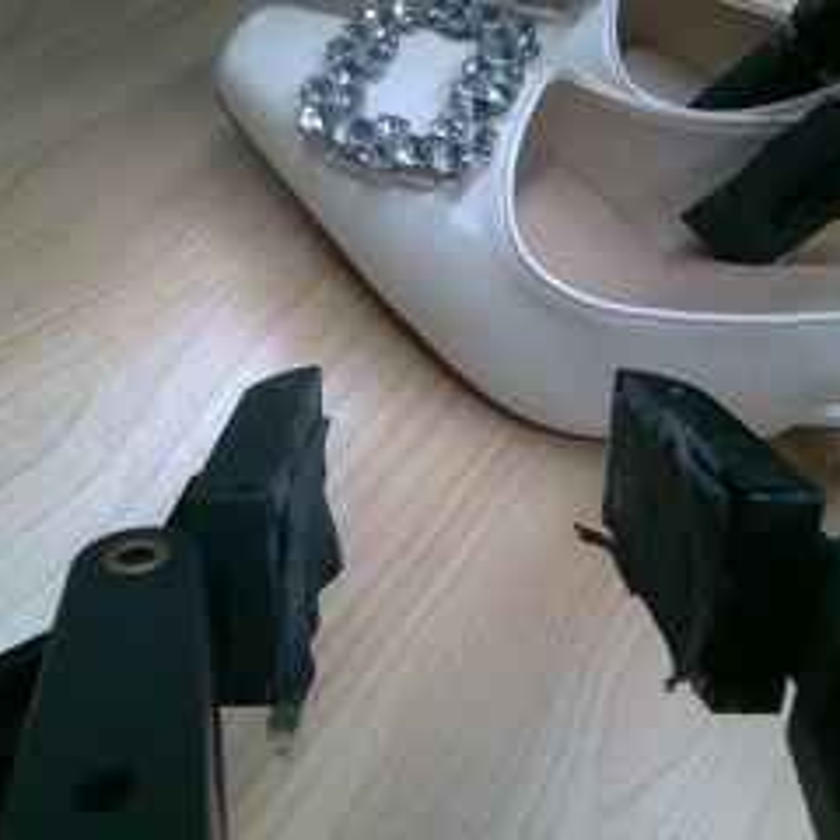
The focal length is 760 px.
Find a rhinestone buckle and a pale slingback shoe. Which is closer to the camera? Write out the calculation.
Rhinestone buckle: at (372, 145), depth ≈ 15.5 cm
Pale slingback shoe: at (565, 239), depth ≈ 19.9 cm
Compare the depths: 15.5 < 19.9
Answer: rhinestone buckle
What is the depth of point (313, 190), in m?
0.169
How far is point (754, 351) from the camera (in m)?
0.148
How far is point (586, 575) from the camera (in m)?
0.171
